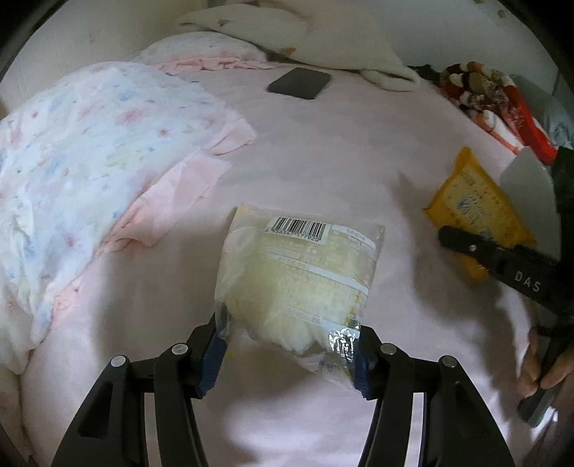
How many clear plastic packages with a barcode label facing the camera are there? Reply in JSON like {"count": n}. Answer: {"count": 1}
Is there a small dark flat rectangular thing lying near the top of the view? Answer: Yes, a small dark rectangular object is lying on the sheet near the top.
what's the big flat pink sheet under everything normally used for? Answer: covering a bed or mattress
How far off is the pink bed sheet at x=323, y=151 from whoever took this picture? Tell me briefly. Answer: Somewhere near 8.8in.
